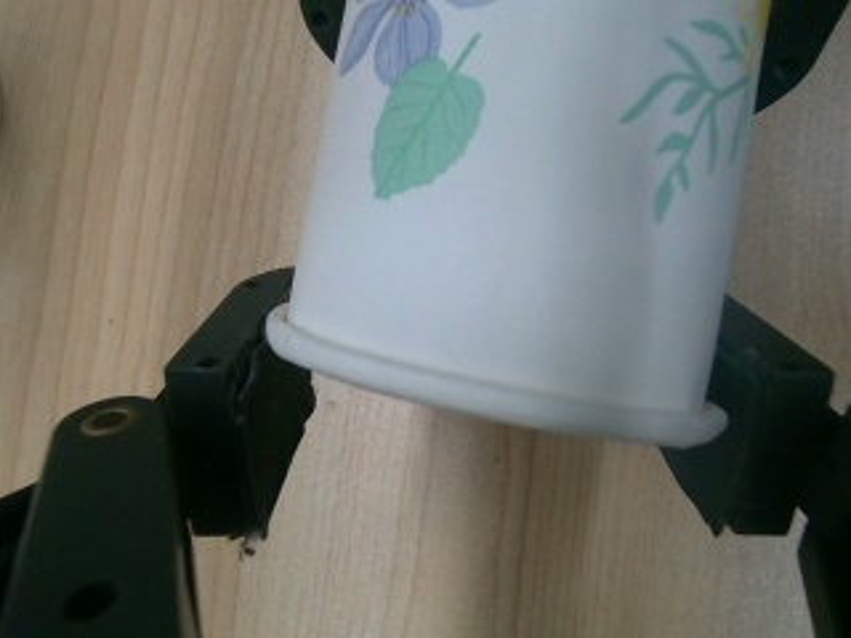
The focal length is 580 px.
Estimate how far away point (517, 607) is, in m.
0.129
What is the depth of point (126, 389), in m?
0.157
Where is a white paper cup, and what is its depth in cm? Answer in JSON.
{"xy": [522, 200], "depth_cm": 4.9}
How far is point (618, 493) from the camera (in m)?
0.127
